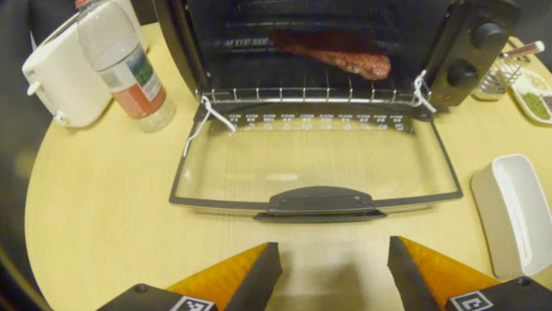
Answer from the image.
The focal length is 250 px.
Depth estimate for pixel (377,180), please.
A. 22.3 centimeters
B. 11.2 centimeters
A
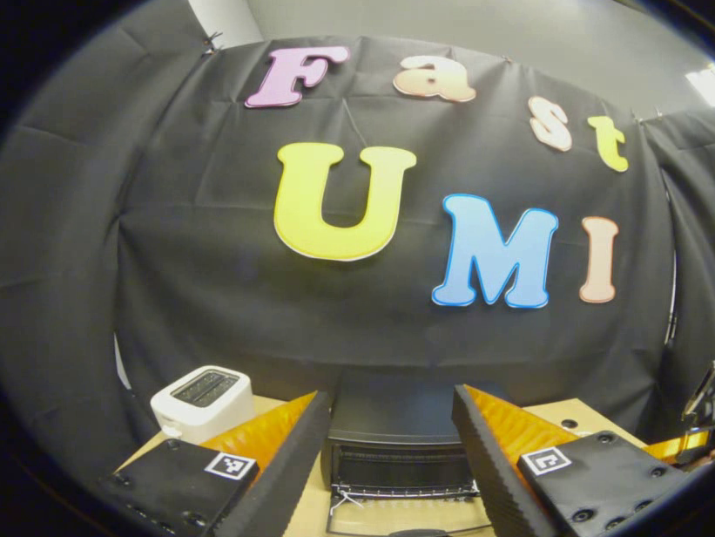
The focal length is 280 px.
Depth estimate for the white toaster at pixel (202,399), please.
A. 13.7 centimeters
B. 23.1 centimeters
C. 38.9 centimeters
C
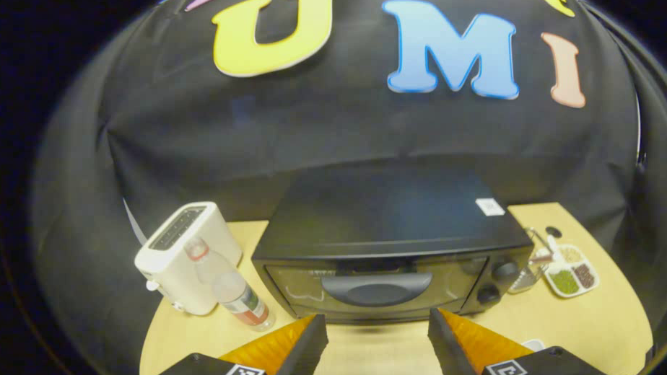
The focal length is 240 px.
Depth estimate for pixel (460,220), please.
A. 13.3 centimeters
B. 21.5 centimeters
B
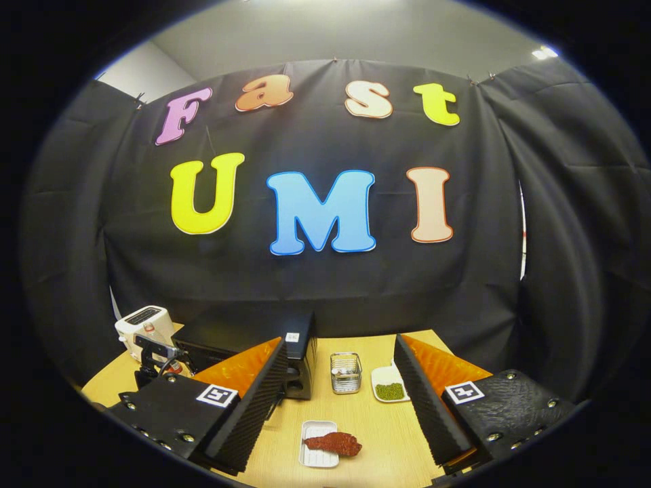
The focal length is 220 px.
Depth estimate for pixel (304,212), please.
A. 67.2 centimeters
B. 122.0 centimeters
A
